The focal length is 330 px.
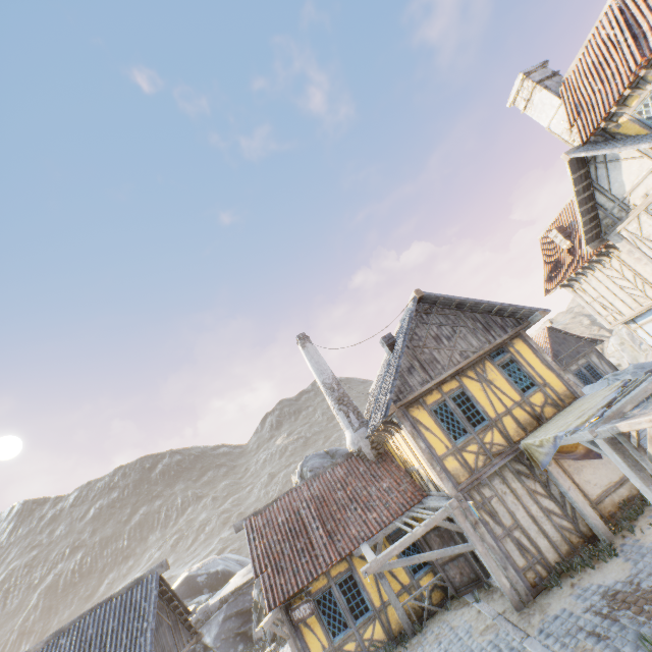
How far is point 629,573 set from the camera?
7547 millimetres

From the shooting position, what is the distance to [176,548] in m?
65.8

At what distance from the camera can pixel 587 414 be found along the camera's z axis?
843cm

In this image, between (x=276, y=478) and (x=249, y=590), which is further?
(x=276, y=478)

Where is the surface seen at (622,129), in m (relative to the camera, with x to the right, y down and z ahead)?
(9.96, -6.58, 10.94)

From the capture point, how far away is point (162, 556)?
65375 mm

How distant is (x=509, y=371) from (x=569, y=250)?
9.10m

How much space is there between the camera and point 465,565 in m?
10.9

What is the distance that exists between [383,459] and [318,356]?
5.85 m

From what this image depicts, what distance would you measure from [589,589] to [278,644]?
1605 cm

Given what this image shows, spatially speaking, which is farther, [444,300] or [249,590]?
[249,590]

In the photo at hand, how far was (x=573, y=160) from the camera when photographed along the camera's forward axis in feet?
39.3

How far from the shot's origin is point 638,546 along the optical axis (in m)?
8.12

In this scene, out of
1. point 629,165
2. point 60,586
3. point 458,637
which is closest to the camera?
point 458,637

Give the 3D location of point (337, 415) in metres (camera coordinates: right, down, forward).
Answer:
(0.56, 4.29, 15.69)

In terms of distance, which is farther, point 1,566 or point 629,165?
point 1,566

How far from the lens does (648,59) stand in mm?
9398

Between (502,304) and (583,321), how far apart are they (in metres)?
68.4

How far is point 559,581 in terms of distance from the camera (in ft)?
27.7

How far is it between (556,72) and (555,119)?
2076mm

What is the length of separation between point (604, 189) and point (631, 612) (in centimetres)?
1283

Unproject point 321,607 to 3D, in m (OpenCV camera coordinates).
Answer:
(-0.15, 9.49, 10.98)

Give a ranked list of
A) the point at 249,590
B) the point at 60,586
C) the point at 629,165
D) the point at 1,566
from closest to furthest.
the point at 629,165 → the point at 249,590 → the point at 60,586 → the point at 1,566
